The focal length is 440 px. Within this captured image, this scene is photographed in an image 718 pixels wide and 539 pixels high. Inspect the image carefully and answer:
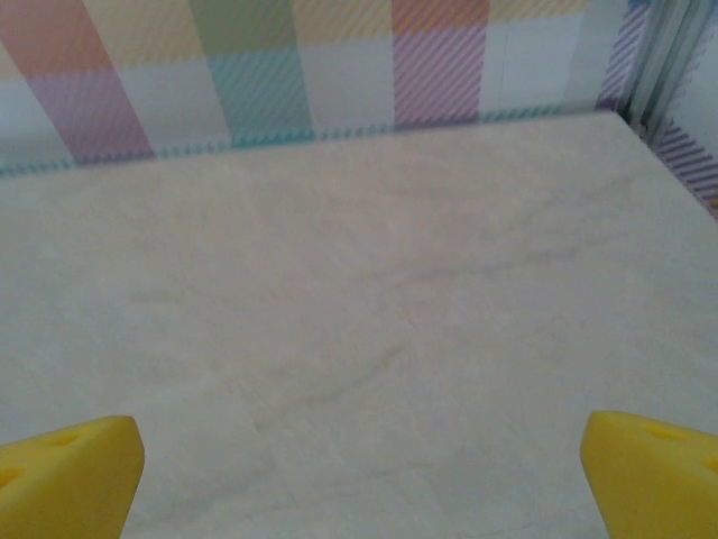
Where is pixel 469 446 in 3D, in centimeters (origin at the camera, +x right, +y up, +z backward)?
(5.9, -8.9, -22.4)

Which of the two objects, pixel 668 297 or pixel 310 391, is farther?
pixel 668 297

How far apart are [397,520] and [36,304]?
0.29 meters

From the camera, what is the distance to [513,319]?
0.901 feet

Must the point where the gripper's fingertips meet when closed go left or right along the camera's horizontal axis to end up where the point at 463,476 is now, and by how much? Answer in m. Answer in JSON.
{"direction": "right", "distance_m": 0.052}

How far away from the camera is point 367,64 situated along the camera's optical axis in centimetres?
42.5

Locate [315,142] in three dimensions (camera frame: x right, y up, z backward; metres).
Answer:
(-0.041, 0.140, -0.477)

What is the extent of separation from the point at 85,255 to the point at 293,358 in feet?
0.68

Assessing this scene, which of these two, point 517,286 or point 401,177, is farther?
point 401,177

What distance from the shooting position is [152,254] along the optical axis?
0.34 meters

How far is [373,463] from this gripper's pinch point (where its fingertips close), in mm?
144

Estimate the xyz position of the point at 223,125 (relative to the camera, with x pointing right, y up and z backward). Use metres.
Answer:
(-0.136, 0.152, -0.459)

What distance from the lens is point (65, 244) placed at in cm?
36.4

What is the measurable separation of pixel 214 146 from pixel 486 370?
1.215 feet

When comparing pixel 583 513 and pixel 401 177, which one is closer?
pixel 583 513

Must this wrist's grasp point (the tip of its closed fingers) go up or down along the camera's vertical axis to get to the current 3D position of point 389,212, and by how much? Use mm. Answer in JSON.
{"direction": "up", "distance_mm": 82}

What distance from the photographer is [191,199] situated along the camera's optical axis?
1.281ft

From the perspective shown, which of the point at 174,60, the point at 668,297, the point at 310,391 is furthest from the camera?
the point at 174,60

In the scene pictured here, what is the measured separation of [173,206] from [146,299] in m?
0.11

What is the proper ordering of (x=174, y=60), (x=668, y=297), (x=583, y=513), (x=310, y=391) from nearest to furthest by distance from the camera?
1. (x=583, y=513)
2. (x=310, y=391)
3. (x=668, y=297)
4. (x=174, y=60)

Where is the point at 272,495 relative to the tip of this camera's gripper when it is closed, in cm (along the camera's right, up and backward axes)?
(-4.2, -7.6, -12.3)

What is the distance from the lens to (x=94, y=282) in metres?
0.33

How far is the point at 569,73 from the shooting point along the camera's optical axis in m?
0.45

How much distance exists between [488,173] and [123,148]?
0.38 m

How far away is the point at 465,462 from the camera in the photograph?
219 mm

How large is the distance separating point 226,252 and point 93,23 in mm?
248

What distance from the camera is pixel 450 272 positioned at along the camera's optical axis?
1.003 feet
